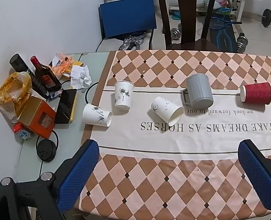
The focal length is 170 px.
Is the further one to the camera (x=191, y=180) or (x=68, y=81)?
(x=68, y=81)

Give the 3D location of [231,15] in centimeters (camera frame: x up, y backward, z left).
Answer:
(121.3, -166.4, -119.6)

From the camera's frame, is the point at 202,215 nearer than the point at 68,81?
Yes

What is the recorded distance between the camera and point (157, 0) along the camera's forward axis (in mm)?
2044

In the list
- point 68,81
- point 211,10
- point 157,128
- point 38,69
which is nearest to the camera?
point 157,128

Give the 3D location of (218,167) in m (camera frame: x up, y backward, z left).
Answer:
(-0.179, -0.441, -0.237)

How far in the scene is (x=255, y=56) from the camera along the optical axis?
2.001 ft

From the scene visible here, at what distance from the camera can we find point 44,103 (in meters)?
0.548

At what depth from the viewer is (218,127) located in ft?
1.641

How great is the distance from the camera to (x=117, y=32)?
124.9 centimetres

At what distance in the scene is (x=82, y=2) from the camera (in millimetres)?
879

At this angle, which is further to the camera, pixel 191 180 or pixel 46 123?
pixel 46 123

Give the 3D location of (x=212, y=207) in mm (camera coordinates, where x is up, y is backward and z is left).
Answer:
(-287, -387, -200)

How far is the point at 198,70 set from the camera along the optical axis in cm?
62.6

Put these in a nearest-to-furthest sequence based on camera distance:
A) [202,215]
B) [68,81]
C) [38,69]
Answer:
[202,215] → [38,69] → [68,81]

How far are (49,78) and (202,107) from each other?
61.1cm

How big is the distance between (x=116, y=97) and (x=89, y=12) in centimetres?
80.3

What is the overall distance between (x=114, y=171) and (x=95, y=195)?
0.103 metres

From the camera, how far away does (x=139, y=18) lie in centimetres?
117.7

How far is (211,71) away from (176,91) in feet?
0.570

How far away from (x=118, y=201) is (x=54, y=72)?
0.591 meters

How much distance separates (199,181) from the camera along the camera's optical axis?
1.426 ft

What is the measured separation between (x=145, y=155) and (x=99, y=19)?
1139 millimetres
